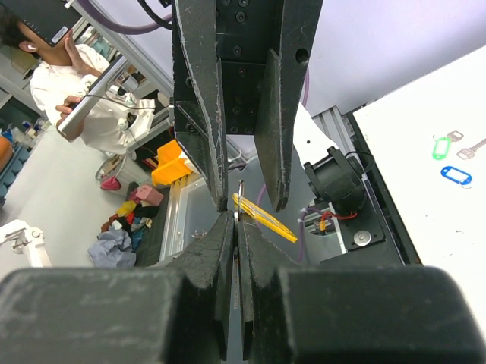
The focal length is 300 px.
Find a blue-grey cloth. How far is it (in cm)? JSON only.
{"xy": [110, 252], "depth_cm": 222.5}
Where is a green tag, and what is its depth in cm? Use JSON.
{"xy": [443, 143], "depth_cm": 54.3}
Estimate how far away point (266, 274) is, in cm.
7.4
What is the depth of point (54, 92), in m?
1.200
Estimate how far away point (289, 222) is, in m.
0.650
